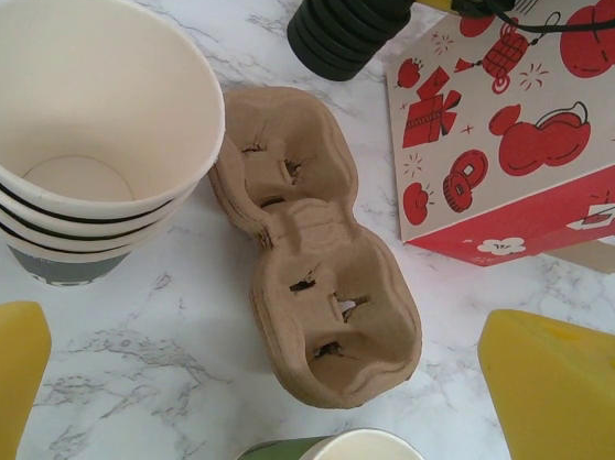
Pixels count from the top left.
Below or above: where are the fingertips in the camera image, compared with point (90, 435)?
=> Above
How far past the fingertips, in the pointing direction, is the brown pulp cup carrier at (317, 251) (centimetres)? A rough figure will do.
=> Approx. 15 cm
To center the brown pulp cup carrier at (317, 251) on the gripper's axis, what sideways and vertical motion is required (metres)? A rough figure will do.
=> Right 0.03 m, down 0.09 m
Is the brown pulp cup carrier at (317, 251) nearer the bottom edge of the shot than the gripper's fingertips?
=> No
